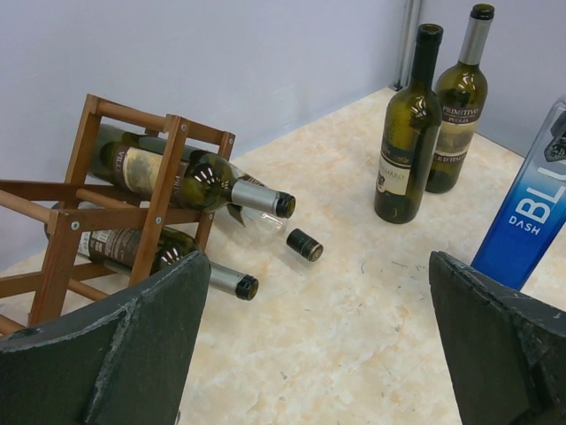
If the green wine bottle at pixel (x=125, y=164) and the black cap at pixel (x=299, y=241) were packed into a tray keeping their left-to-right order from the photo, which end would the black cap at pixel (x=299, y=241) go in, right or left?
Answer: Right.
Using clock directions with 12 straight ahead, is the green wine bottle at pixel (x=125, y=164) nearer 3 o'clock or 9 o'clock for someone in front of the camera facing it?
Answer: 3 o'clock.
